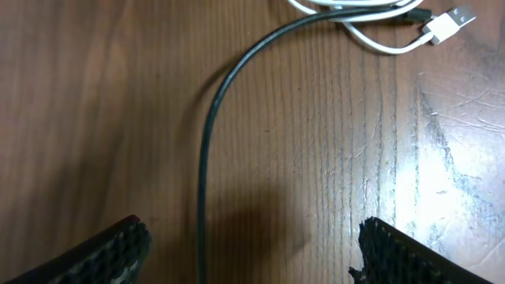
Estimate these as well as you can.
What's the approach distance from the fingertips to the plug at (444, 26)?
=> 10.2 cm.
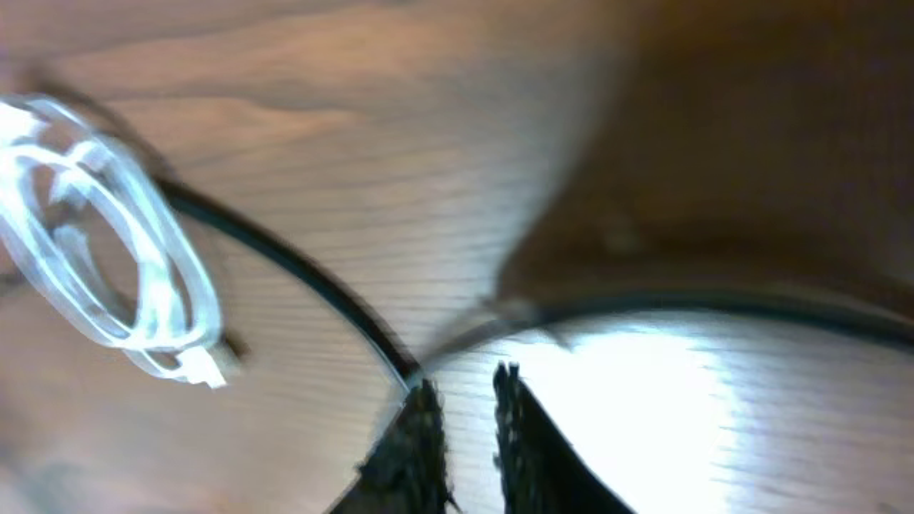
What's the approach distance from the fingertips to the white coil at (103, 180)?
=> 8.4 cm.
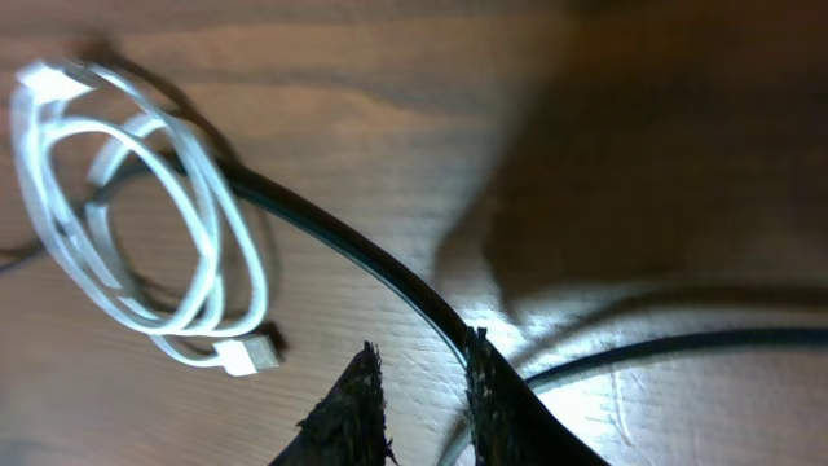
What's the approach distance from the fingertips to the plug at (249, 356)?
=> 4.5 cm.
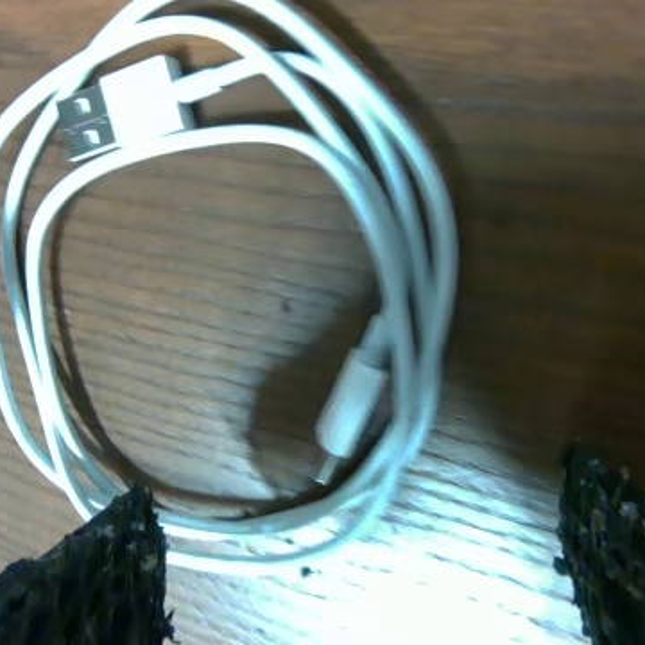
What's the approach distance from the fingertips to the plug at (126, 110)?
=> 4.5 cm.
